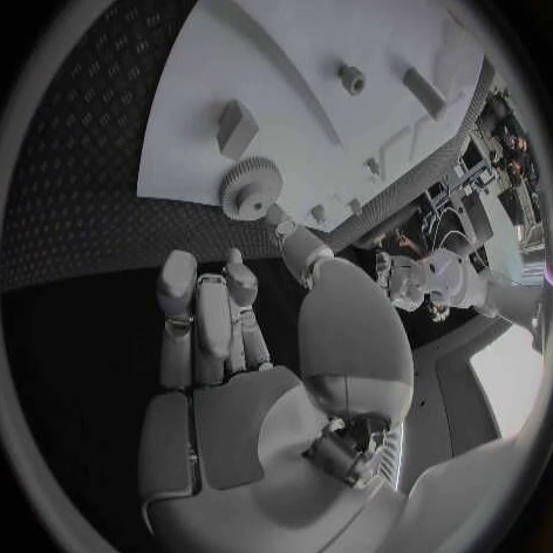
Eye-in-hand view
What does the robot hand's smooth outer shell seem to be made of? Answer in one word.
Plastic

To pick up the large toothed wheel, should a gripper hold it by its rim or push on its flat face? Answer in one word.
Rim

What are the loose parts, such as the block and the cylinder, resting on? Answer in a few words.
A white tabletop surface

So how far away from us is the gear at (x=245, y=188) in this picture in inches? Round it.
5 inches.

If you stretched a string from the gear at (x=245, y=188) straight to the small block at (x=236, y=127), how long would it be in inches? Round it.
2 inches.

